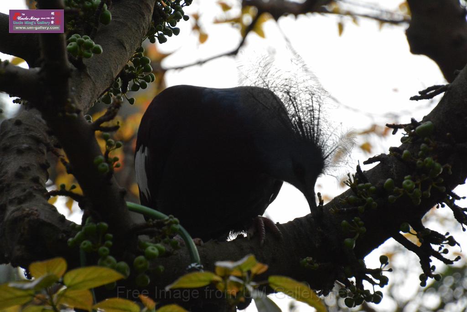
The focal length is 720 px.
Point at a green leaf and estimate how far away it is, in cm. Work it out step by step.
Position in the image: (90, 277)
Edges: (63, 280), (122, 275)
Span in the image = √((122 − 63)² + (280 − 275)²) = 59 px
Physical span ≈ 9.1 cm
Depth = focal length × physical span / span in the image = 720 × 9.1 / 59 = 111.1 cm
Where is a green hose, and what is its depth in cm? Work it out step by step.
Position in the image: (180, 229)
Edges: (127, 201), (200, 259)
Span in the image = √((200 − 127)² + (259 − 201)²) = 93 px
Physical span ≈ 17.7 cm
Depth = focal length × physical span / span in the image = 720 × 17.7 / 93 = 137.0 cm
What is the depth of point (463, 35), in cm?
191.5
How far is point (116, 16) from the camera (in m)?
1.728
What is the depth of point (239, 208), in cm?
200.7
